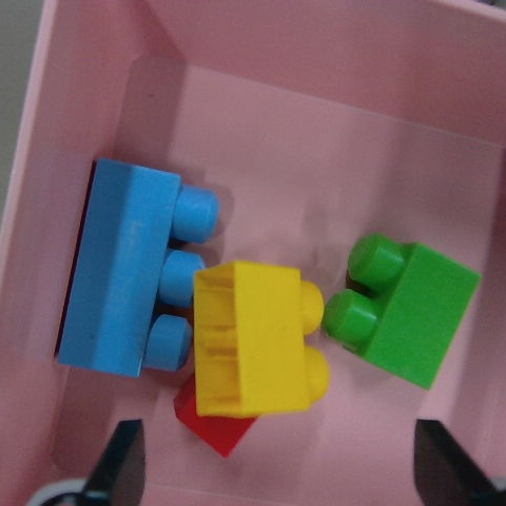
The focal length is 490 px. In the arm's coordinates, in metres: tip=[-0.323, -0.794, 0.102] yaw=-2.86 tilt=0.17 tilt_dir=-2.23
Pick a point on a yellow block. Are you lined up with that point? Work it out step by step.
Yellow block: at (254, 337)
Where the gripper would land: (274, 412)
Error right in the picture ≈ -0.006 m
Error up in the picture ≈ 0.027 m
Picture right, in the arm's axes = (cos(yaw), sin(yaw)) = (cos(-2.86), sin(-2.86)) = (-0.961, -0.278)
Picture up, in the arm's axes = (-sin(yaw), cos(yaw)) = (0.278, -0.961)
Move = error right · picture right + error up · picture up = -0.006 · (-0.961, -0.278) + 0.027 · (0.278, -0.961) = (0.013, -0.024) m
Target = tip + move = (-0.323, -0.794) + (0.013, -0.024) = (-0.310, -0.818) m
Distance to move = √(0.013² + (-0.024)²) = 0.027 m
Lined up (within 0.02 m)? 0.027 ≥ 0.02, so no
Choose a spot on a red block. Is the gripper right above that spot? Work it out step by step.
Red block: at (217, 427)
Where the gripper would land: (274, 412)
Error right in the picture ≈ -0.017 m
Error up in the picture ≈ -0.025 m
Picture right, in the arm's axes = (cos(yaw), sin(yaw)) = (cos(-2.86), sin(-2.86)) = (-0.961, -0.278)
Picture up, in the arm's axes = (-sin(yaw), cos(yaw)) = (0.278, -0.961)
Move = error right · picture right + error up · picture up = -0.017 · (-0.961, -0.278) + (-0.025) · (0.278, -0.961) = (0.009, 0.029) m
Target = tip + move = (-0.323, -0.794) + (0.009, 0.029) = (-0.314, -0.765) m
Distance to move = √(0.009² + 0.029²) = 0.030 m
Lined up (within 0.02 m)? 0.030 ≥ 0.02, so no
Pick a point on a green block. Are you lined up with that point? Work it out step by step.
Green block: at (412, 310)
Where the gripper would land: (274, 412)
Error right in the picture ≈ 0.079 m
Error up in the picture ≈ 0.028 m
Picture right, in the arm's axes = (cos(yaw), sin(yaw)) = (cos(-2.86), sin(-2.86)) = (-0.961, -0.278)
Picture up, in the arm's axes = (-sin(yaw), cos(yaw)) = (0.278, -0.961)
Move = error right · picture right + error up · picture up = 0.079 · (-0.961, -0.278) + 0.028 · (0.278, -0.961) = (-0.068, -0.049) m
Target = tip + move = (-0.323, -0.794) + (-0.068, -0.049) = (-0.391, -0.843) m
Distance to move = √((-0.068)² + (-0.049)²) = 0.084 m
Lined up (within 0.02 m)? 0.084 ≥ 0.02, so no
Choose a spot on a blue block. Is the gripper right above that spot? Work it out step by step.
Blue block: at (129, 278)
Where the gripper would land: (274, 412)
Error right in the picture ≈ -0.056 m
Error up in the picture ≈ 0.047 m
Picture right, in the arm's axes = (cos(yaw), sin(yaw)) = (cos(-2.86), sin(-2.86)) = (-0.961, -0.278)
Picture up, in the arm's axes = (-sin(yaw), cos(yaw)) = (0.278, -0.961)
Move = error right · picture right + error up · picture up = -0.056 · (-0.961, -0.278) + 0.047 · (0.278, -0.961) = (0.067, -0.030) m
Target = tip + move = (-0.323, -0.794) + (0.067, -0.030) = (-0.256, -0.824) m
Distance to move = √(0.067² + (-0.030)²) = 0.073 m
Lined up (within 0.02 m)? 0.073 ≥ 0.02, so no
